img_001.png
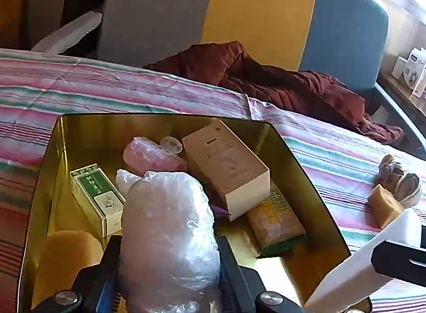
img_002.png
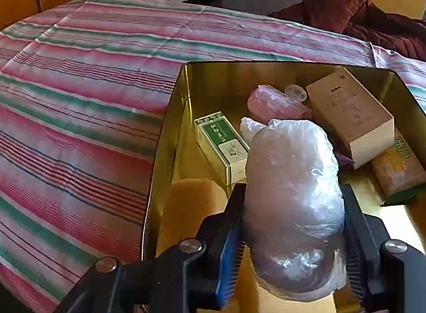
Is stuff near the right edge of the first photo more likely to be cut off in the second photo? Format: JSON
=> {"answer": "yes"}
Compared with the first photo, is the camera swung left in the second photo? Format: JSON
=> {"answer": "yes"}
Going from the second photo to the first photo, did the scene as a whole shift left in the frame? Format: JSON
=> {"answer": "yes"}
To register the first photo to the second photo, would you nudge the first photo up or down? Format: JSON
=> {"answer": "up"}
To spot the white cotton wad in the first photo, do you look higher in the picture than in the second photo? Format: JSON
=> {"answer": "no"}
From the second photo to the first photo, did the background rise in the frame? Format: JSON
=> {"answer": "no"}
